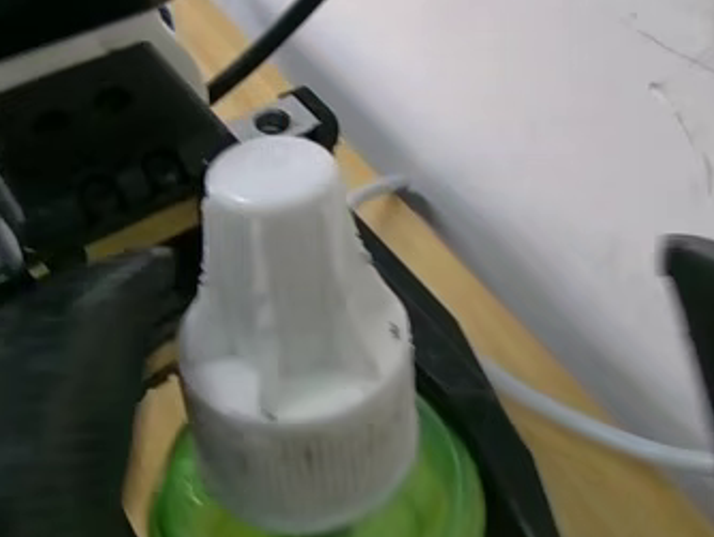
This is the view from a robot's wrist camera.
For this image, is the spot at 533,56 less than 20 centimetres away from the camera? (yes/no)
Answer:
No
What is the direct line distance between the spot at 236,403 and the spot at 22,60? Report lengths in cm. A rough figure will do. Write numbers in words.
Answer:
Seven centimetres
The spot at 599,123 is it farther from camera than the spot at 22,60? (yes/no)
Answer:
Yes
Range to the spot at 571,123? Report lengths in cm. A rough figure will do. Write numbers in words.
Answer:
Thirty centimetres
Depth reading at the spot at 236,403? Report lengths in cm. A rough figure will do. Write numbers in words.
Answer:
Nine centimetres
Need the closer of the spot at 264,298 and the spot at 612,343 to the camera.
Answer:
The spot at 264,298
